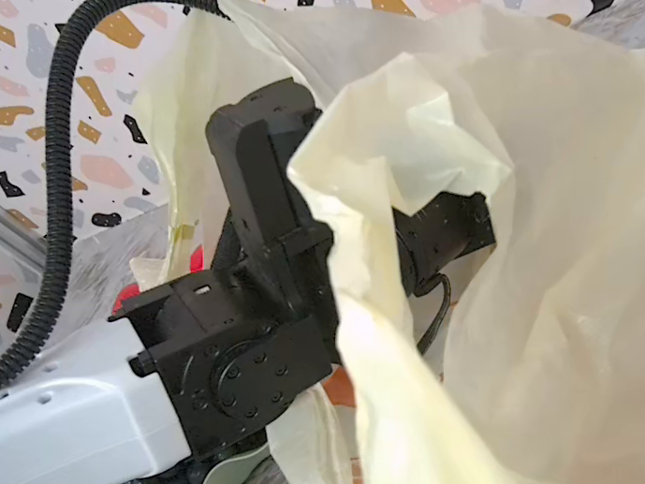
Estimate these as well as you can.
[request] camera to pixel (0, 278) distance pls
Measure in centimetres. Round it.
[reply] 98 cm.
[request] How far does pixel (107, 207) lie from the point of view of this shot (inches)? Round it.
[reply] About 37 in from the camera.
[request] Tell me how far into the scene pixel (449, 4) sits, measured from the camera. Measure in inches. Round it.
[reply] 25 in or so.
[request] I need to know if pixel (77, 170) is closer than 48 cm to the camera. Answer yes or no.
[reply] no
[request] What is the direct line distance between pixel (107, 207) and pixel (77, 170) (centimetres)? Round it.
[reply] Straight line: 6 cm.
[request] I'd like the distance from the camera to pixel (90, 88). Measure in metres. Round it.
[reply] 0.80 m from the camera.
